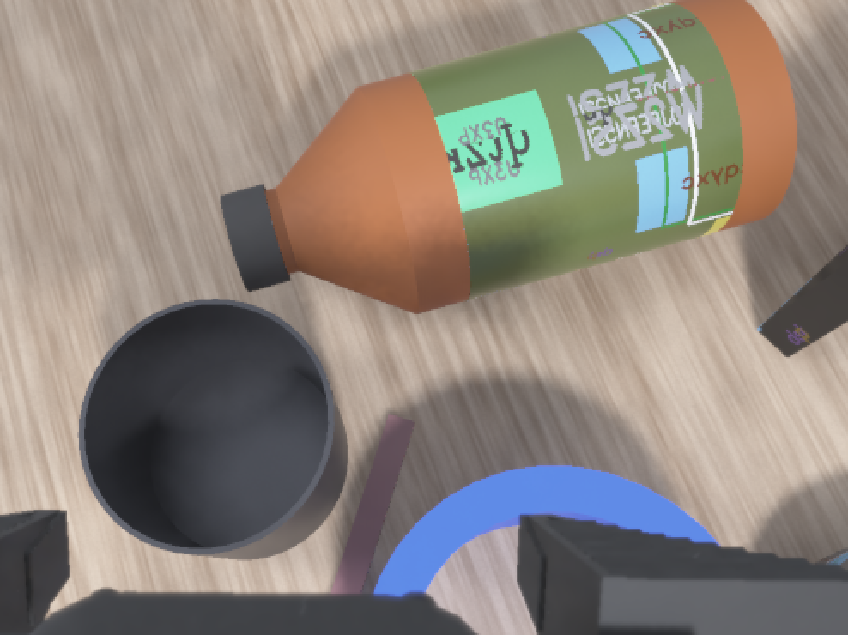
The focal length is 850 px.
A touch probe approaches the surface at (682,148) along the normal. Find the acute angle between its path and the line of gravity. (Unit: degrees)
35°
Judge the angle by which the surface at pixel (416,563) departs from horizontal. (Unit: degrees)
0°
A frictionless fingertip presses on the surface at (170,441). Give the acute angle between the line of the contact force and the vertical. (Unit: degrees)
0°
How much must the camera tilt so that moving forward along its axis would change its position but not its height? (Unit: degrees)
72°
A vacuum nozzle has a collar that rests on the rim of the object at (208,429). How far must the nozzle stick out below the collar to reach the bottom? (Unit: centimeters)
5.6 cm
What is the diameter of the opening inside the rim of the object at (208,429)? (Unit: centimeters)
6.2 cm
